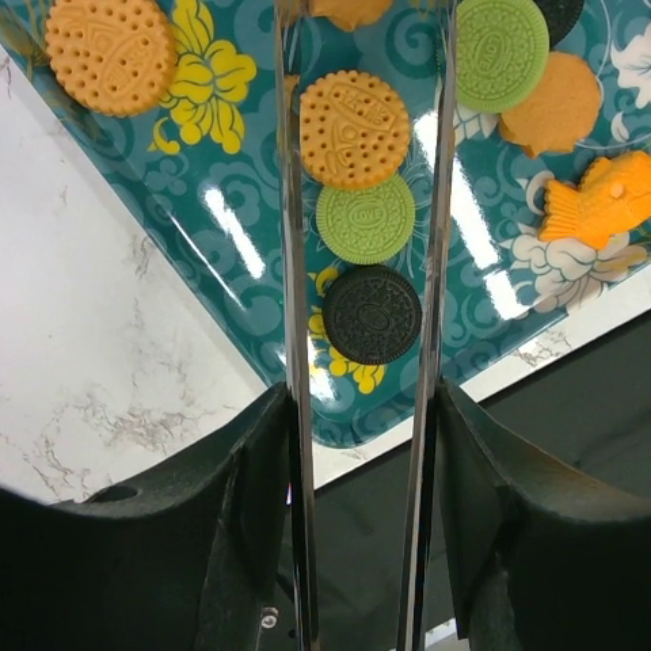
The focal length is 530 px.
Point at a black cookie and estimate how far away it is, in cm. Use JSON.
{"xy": [373, 312], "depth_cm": 24.2}
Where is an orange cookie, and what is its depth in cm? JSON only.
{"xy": [110, 48], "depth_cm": 20.0}
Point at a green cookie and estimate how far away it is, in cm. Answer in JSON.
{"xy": [364, 224], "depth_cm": 23.3}
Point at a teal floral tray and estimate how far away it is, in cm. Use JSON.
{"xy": [191, 166], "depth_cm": 22.6}
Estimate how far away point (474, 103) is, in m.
0.22
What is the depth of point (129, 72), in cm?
20.3
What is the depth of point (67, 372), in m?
0.25
